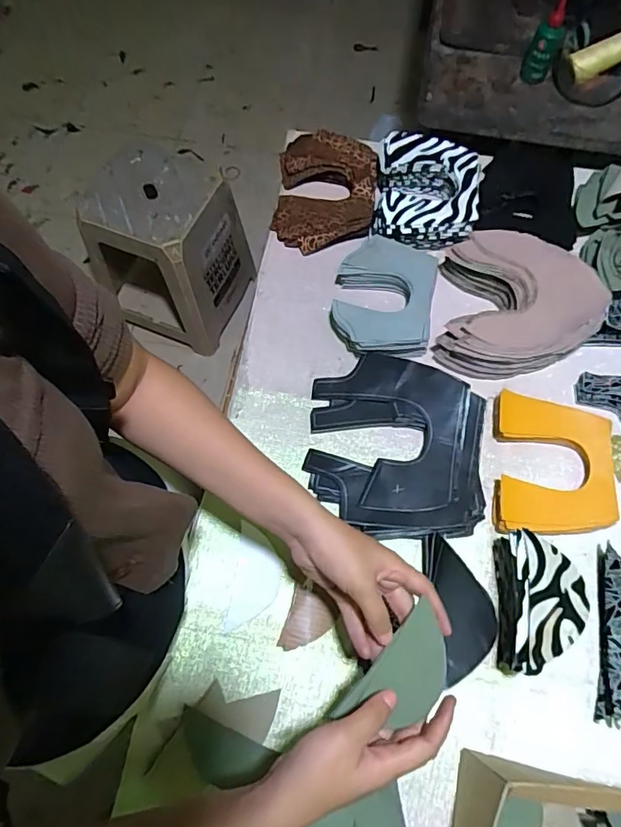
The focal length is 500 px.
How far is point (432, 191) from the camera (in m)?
0.655
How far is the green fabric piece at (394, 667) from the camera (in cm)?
39.2
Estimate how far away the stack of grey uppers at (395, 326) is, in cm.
63.4
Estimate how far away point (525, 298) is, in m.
0.587
